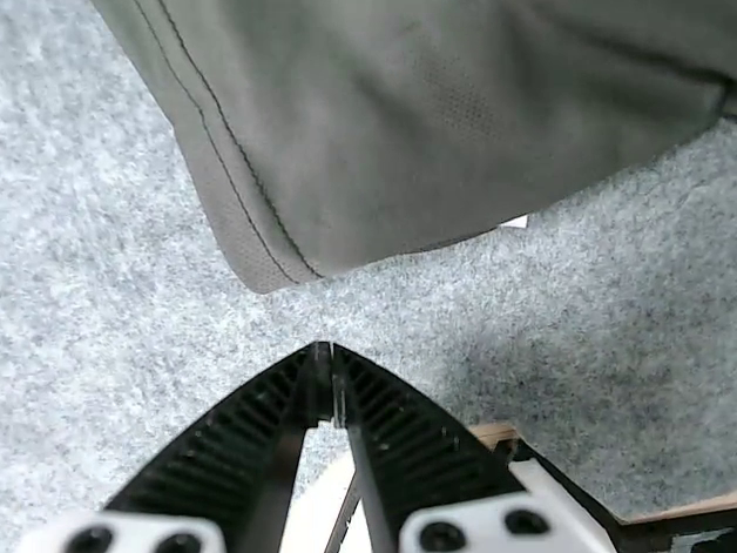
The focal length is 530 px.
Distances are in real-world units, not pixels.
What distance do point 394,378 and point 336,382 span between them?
15mm

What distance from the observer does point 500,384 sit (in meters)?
0.19

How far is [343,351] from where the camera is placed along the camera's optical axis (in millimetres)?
128

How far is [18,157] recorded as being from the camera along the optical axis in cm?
16.4

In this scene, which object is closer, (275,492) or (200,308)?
(275,492)

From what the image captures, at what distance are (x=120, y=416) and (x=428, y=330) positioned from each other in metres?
0.12

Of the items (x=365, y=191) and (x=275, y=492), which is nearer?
(x=275, y=492)

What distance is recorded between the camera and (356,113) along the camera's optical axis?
159 mm

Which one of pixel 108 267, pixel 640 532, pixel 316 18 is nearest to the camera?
pixel 316 18

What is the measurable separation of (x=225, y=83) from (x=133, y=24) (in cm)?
3.0

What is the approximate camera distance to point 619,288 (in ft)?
0.58

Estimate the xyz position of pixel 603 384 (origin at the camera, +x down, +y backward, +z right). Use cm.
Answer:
(3.8, -19.0, 8.2)

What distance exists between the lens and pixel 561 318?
182 mm

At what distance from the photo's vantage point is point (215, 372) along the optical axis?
191mm

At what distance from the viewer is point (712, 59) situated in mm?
153

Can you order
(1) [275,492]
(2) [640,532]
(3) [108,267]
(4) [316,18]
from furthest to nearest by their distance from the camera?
(2) [640,532] > (3) [108,267] > (4) [316,18] > (1) [275,492]

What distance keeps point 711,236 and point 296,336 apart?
0.14 m

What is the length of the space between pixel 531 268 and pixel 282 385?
0.10 metres

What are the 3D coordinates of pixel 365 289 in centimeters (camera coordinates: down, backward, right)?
(0.4, -17.9, -0.1)

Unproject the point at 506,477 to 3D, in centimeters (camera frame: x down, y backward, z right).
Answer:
(3.2, -8.7, 2.2)

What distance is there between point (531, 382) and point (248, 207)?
0.376 ft

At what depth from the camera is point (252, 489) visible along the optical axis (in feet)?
0.28

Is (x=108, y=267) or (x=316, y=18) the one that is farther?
(x=108, y=267)
